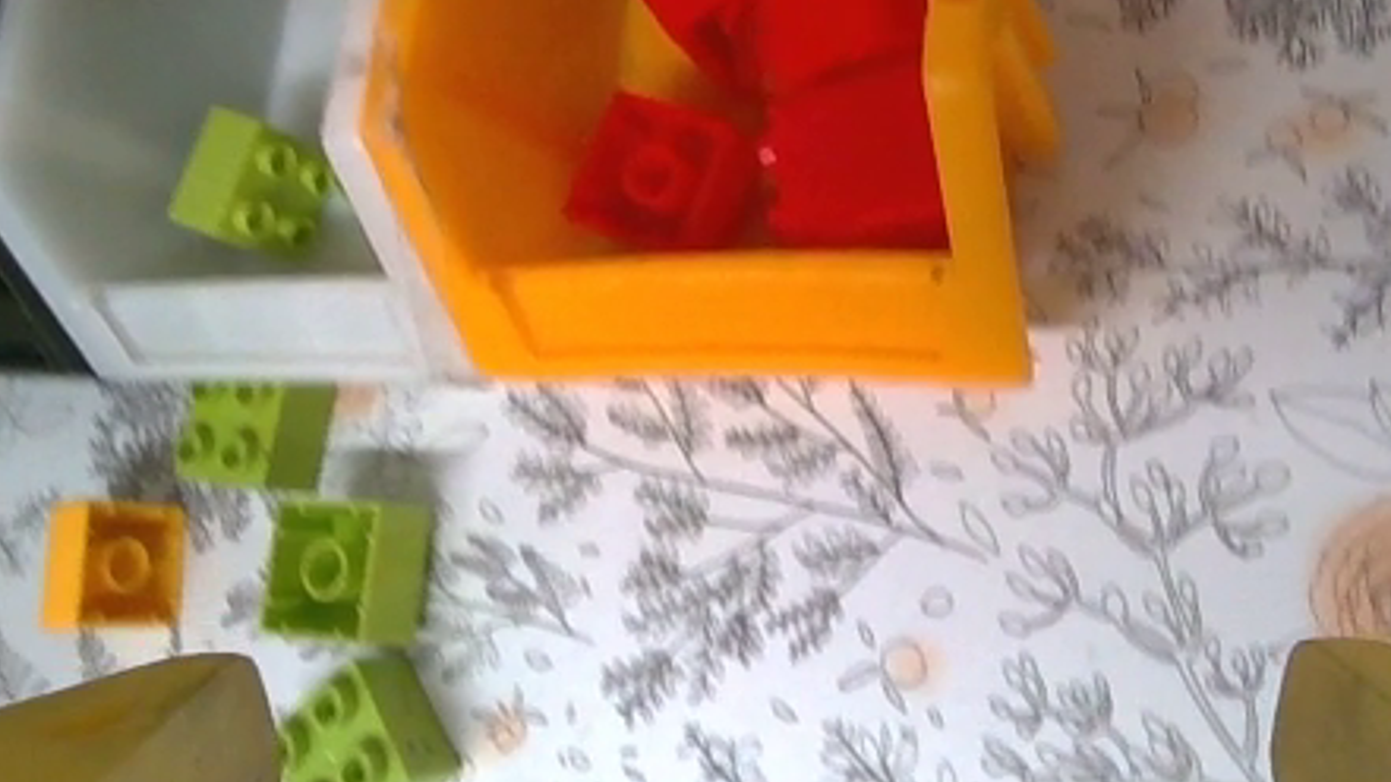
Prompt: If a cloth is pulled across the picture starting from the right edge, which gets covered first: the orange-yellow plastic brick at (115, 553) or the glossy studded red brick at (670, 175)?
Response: the glossy studded red brick

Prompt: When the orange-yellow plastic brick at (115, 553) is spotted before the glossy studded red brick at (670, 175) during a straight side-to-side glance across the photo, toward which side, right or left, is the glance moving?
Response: right

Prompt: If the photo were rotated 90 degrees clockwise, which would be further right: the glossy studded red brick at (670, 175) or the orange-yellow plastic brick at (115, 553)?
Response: the glossy studded red brick

